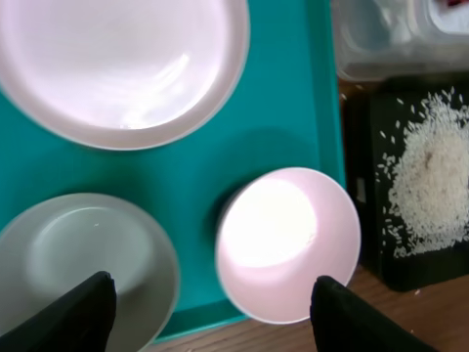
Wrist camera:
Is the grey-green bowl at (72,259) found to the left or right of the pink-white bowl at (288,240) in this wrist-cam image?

Left

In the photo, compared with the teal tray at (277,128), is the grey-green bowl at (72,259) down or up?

Down

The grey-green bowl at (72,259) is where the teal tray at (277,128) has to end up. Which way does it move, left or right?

Left

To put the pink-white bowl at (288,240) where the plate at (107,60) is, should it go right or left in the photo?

Left

